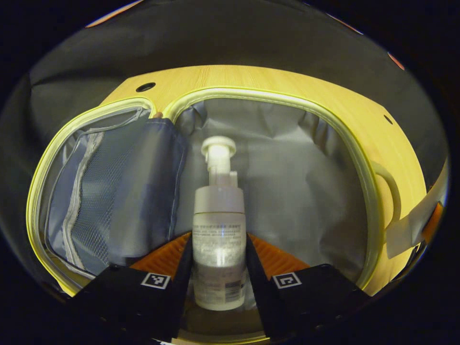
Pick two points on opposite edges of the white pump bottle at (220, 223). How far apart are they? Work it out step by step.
True size ≈ 4.1 cm
Opposite edges: (193, 223), (245, 223)
Size in the image = 245 − 193 = 52 px
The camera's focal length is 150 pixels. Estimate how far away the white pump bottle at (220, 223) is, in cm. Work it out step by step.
Distance = focal length × true size ÷ size in the image = 150 × 4.1 ÷ 52 = 11.8 cm
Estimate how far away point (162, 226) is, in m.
0.122
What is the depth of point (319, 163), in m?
0.187
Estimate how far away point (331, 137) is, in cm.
17.3
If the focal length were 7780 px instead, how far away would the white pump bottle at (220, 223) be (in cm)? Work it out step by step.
Distance = focal length × true size ÷ size in the image = 7780 × 4.1 ÷ 52 = 613.4 cm
